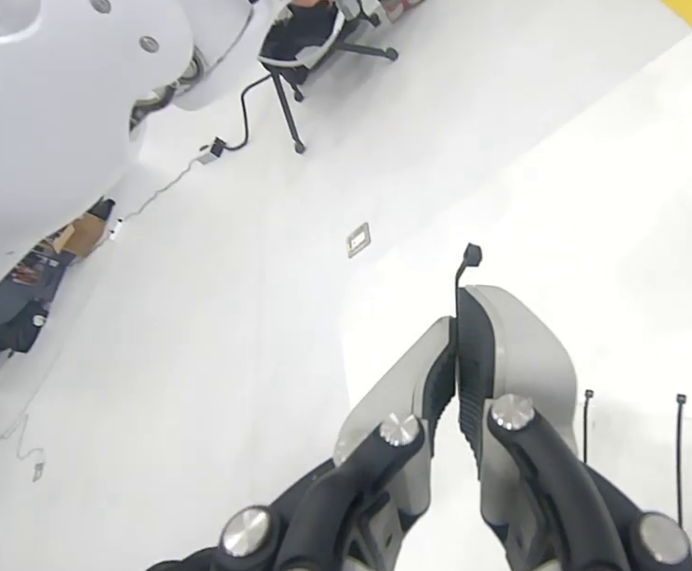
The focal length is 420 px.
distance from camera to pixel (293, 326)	6ft.
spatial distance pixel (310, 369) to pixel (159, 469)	3ft.
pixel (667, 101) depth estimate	1ft.
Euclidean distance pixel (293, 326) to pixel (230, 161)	5ft.
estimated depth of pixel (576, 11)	4ft.
